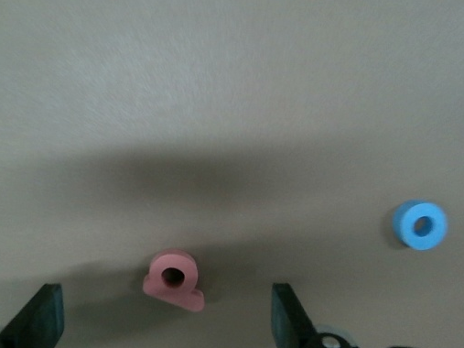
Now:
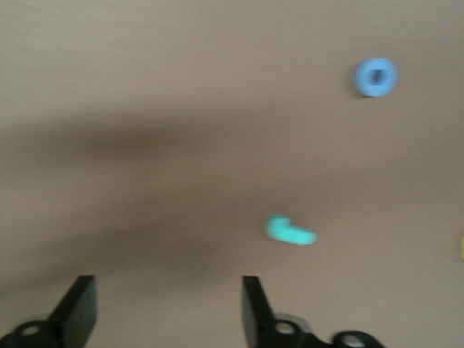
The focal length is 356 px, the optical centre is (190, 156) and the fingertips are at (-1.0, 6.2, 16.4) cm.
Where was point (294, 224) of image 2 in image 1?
out of view
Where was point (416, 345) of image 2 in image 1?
out of view
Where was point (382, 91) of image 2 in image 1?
[425, 243]
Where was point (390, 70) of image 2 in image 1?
[439, 220]
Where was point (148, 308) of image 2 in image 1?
out of view
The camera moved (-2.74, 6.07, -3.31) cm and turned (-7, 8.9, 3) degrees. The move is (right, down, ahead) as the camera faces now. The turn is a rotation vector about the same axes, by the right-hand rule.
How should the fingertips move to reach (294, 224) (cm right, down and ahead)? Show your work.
Same point in image 1: out of view, so can't triangulate
Depth: about 25.0 cm
Right of the camera = (x - centre x) * depth / focal length = (294 - 190) * 25.0 / 356 = 7.3 cm
Down from the camera = (y - centre y) * depth / focal length = (224 - 156) * 25.0 / 356 = 4.8 cm
Offset = (right, down, depth) - fingertips = (7.3, 4.8, 25.0) - (-1.0, 6.2, 16.4) = (8.3, -1.4, 8.6) cm
If I closed now, would that point be between the fingertips? no
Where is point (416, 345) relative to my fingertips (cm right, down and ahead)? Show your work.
Same point in image 1: out of view, so can't triangulate
Depth: about 30.4 cm
Right of the camera: about 19.6 cm
Down from the camera: about 16.3 cm
Offset = (right, down, depth) - fingertips = (19.6, 16.3, 30.4) - (-1.0, 6.2, 16.4) = (20.6, 10.1, 14.0) cm
If I closed now, would that point be between the fingertips? no
